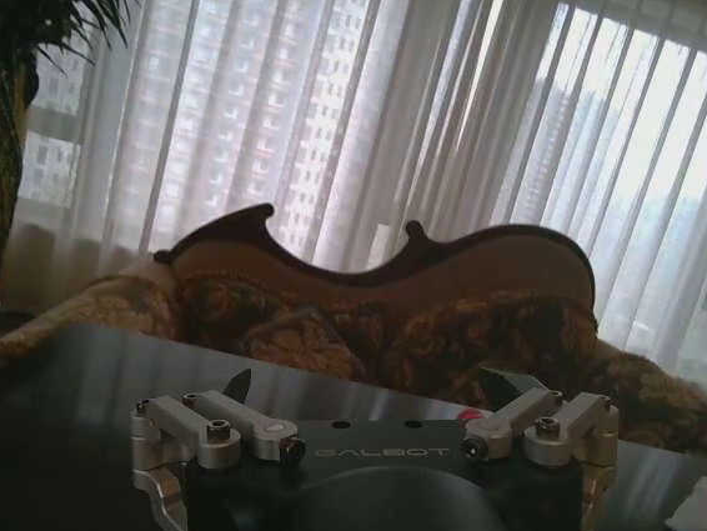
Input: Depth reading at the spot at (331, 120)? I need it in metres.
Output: 2.3
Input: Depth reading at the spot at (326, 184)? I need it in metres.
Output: 2.4
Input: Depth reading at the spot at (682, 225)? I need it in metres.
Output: 2.7
